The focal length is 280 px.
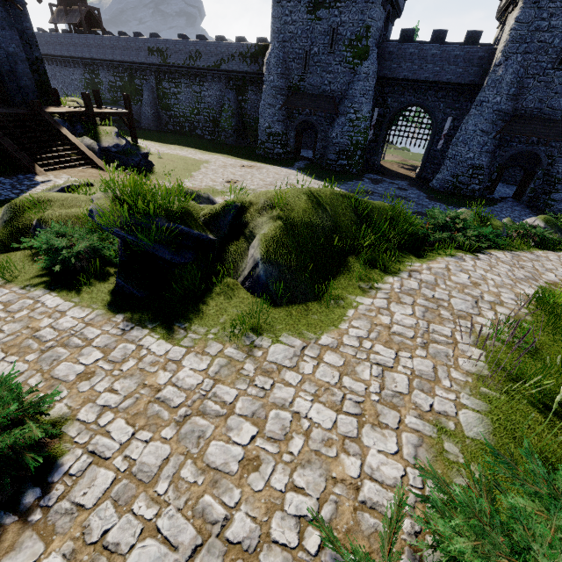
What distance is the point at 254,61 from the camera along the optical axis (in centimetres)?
3128

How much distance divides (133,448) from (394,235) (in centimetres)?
795

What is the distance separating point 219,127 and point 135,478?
39.5 metres

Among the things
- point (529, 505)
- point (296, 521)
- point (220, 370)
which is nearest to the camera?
point (529, 505)

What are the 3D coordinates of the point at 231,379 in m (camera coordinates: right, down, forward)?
(-0.73, 1.45, 4.12)

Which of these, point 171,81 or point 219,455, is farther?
point 171,81

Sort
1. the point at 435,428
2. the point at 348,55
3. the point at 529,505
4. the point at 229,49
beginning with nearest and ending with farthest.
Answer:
the point at 529,505 < the point at 435,428 < the point at 348,55 < the point at 229,49

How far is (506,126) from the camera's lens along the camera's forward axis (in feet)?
74.9

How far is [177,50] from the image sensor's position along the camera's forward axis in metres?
34.2

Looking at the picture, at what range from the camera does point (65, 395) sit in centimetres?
386

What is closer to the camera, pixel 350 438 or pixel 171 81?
pixel 350 438

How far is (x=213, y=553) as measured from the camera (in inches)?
99.8

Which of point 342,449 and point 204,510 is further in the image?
point 342,449

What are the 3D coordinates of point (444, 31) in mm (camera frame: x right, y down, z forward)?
(15781, -24074, 27078)

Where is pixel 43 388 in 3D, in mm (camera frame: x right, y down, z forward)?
(-3323, 1505, 3932)

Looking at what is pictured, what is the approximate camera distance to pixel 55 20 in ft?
130

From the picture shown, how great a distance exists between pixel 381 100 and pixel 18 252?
32652 millimetres

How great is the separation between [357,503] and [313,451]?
64cm

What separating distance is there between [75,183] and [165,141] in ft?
87.2

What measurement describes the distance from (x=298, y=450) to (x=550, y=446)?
3.08 meters

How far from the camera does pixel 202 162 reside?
26.2m

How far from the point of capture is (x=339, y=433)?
3.49 metres

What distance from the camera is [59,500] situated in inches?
112
